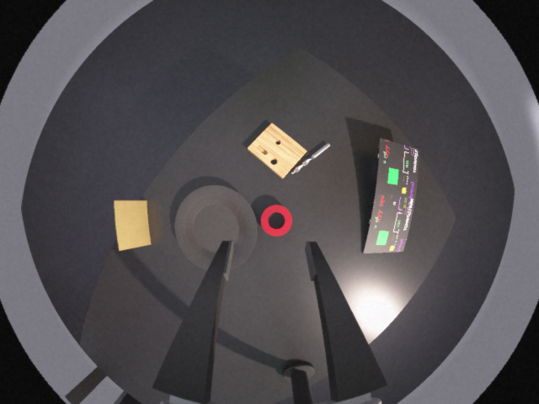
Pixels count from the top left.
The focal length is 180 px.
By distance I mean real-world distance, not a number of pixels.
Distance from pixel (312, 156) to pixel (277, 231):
0.166 m
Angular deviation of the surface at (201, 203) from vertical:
66°
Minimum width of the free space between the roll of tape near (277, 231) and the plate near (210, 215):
0.008 m
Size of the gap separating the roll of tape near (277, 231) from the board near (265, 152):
0.053 m
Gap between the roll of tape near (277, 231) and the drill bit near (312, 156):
0.065 m
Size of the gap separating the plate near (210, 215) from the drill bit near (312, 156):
0.102 m
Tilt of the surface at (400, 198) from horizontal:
12°
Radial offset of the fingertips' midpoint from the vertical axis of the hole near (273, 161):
0.121 m
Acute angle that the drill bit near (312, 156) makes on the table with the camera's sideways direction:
39°
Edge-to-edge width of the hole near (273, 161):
0.014 m
